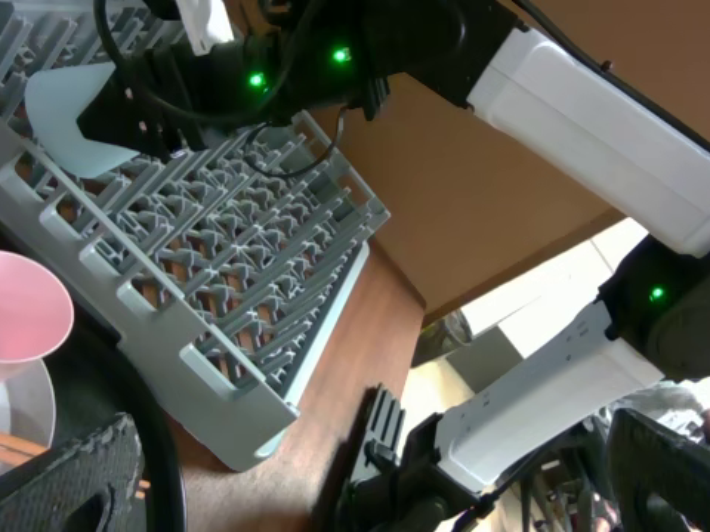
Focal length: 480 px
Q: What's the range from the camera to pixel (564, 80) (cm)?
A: 27.1
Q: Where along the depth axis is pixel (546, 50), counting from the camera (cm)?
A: 26.5
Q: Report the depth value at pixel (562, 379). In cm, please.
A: 35.6
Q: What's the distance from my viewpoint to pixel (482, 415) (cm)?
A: 40.5
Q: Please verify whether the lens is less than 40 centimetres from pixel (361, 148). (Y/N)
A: N
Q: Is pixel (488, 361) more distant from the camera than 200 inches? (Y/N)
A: N
